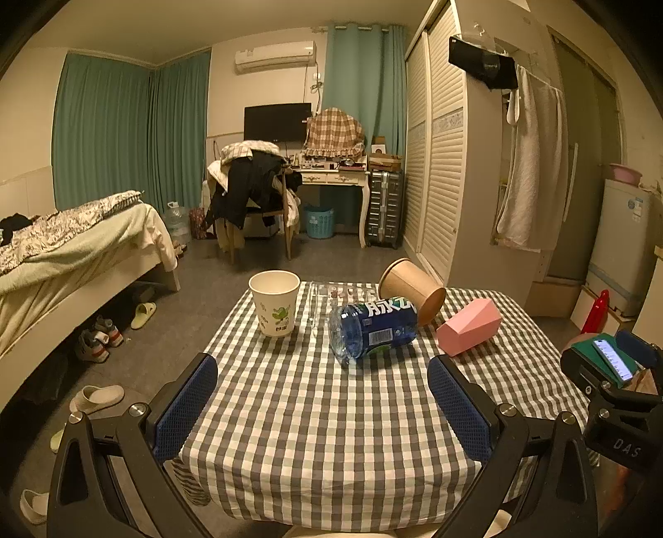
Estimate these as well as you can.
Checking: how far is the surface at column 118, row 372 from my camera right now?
81.6 cm
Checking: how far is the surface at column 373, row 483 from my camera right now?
17.1 cm
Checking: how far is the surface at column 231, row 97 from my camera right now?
220.8 cm
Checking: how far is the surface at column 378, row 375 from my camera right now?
29.7 cm
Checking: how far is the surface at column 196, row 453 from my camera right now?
18.6 cm
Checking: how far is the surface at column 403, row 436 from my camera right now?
21.5 cm
